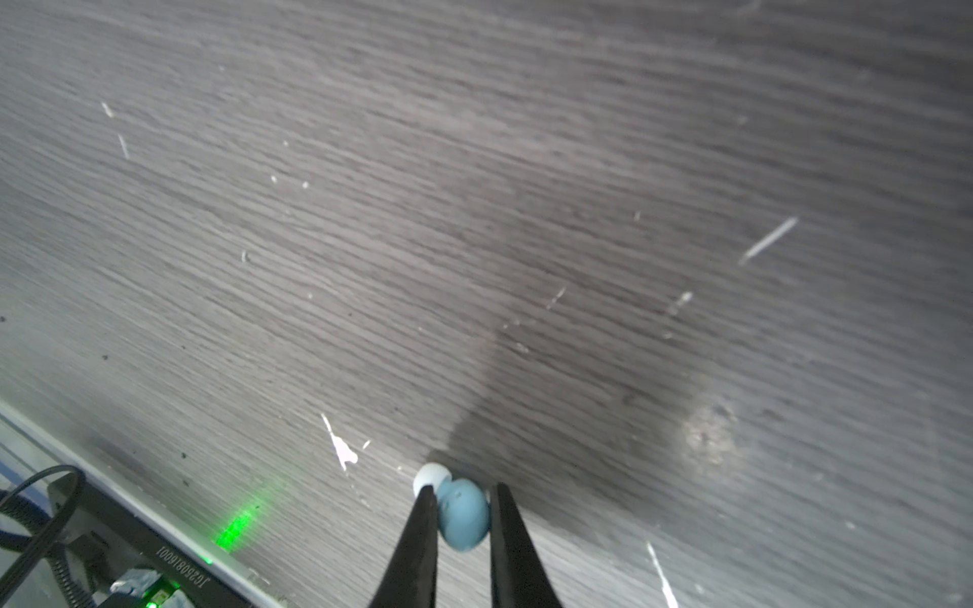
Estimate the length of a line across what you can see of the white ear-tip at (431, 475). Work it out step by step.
True size ≈ 1.2 cm
Endpoints: (412, 487), (445, 467)
Size in the image = √((445 - 412)² + (487 - 467)²) = 39 px
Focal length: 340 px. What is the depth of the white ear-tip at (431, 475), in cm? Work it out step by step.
Depth = focal length · true size / size in the image = 340 · 1.2 / 39 = 10.5 cm
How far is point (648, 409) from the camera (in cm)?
7.9
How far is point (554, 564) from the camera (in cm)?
10.1
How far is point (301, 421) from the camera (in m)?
0.120
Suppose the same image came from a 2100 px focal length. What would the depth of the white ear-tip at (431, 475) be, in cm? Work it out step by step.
Depth = focal length · true size / size in the image = 2100 · 1.2 / 39 = 64.6 cm
